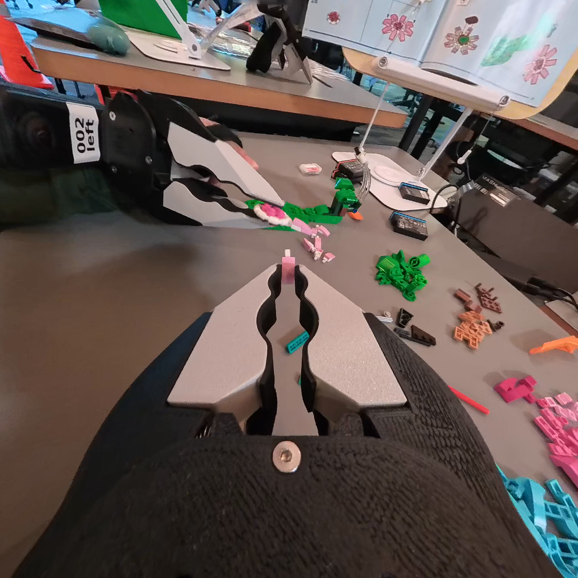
- nearer to lens (the green lego build at (x=315, y=211) / the spot at (x=111, y=311)): the spot at (x=111, y=311)
- nearer to lens (the open instruction booklet at (x=438, y=40) / the spot at (x=435, y=305)): the spot at (x=435, y=305)
- nearer to lens (the spot at (x=534, y=181) / the grey table at (x=125, y=281)): the grey table at (x=125, y=281)
- nearer to lens (the spot at (x=577, y=255) / the spot at (x=33, y=143)): the spot at (x=33, y=143)
- nearer to lens (the spot at (x=178, y=118) / the spot at (x=390, y=66)): the spot at (x=178, y=118)
